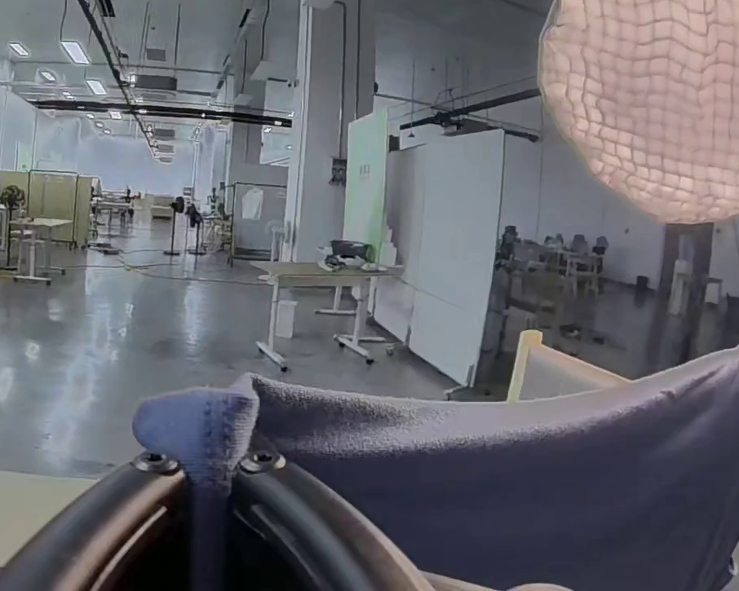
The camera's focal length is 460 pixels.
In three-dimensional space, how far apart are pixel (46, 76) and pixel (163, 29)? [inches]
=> 89.2
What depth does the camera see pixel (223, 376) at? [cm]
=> 307.1
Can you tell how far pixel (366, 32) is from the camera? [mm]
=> 6068
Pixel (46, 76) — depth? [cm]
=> 550.2
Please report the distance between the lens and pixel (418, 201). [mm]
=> 4059
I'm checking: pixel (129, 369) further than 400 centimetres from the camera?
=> No.
